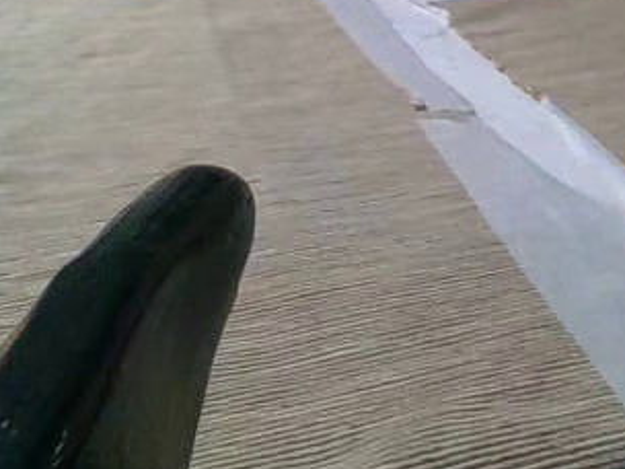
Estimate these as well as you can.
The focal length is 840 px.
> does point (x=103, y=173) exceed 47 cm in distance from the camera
No.
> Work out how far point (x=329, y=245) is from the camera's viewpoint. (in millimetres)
195 mm.
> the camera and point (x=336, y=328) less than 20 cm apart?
Yes.
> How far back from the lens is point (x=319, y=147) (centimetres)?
23.5 cm.
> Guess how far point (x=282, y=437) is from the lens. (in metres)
0.149 m.
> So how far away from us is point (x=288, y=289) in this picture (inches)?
7.2 in.
